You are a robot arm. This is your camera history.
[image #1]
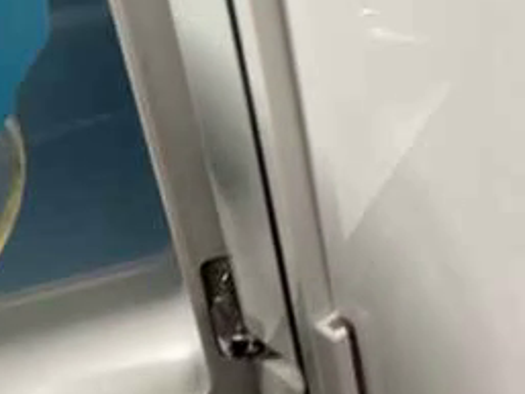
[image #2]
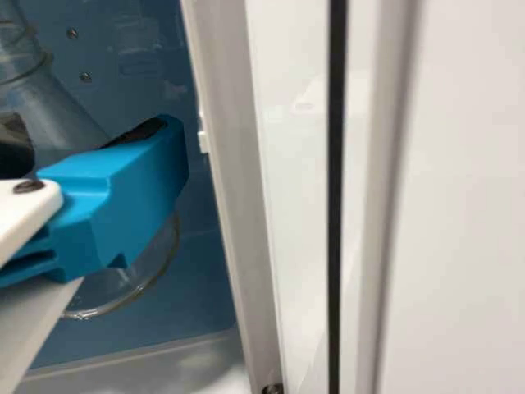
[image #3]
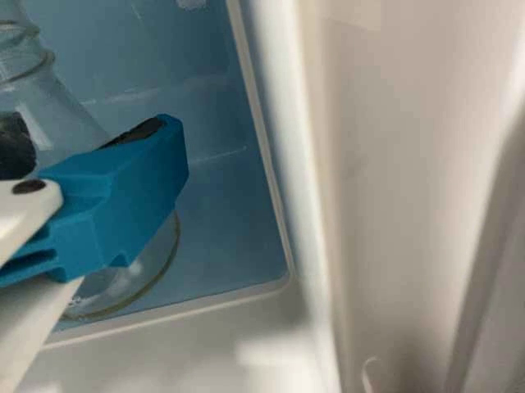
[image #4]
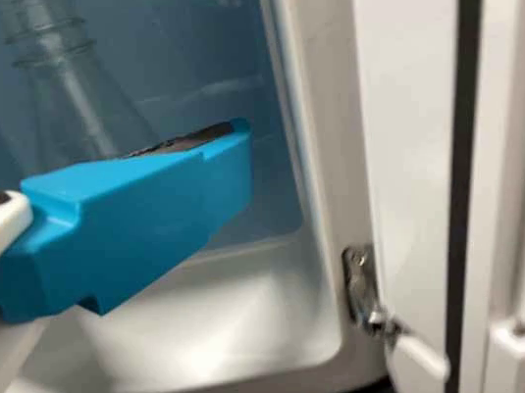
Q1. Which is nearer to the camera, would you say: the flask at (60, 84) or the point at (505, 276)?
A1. The point at (505, 276)

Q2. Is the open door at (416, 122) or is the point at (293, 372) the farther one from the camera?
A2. The point at (293, 372)

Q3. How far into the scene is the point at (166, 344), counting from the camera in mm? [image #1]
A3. 304 millimetres

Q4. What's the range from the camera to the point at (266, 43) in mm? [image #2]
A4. 82 millimetres

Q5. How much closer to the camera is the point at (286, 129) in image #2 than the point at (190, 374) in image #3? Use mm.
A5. 60 millimetres

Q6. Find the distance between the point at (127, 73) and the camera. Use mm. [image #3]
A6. 224 millimetres

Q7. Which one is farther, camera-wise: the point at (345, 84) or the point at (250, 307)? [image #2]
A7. The point at (250, 307)

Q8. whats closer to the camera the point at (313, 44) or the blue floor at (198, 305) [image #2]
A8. The point at (313, 44)

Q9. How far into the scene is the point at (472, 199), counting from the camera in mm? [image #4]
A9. 83 millimetres

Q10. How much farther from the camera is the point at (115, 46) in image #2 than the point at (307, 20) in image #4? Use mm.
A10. 167 millimetres

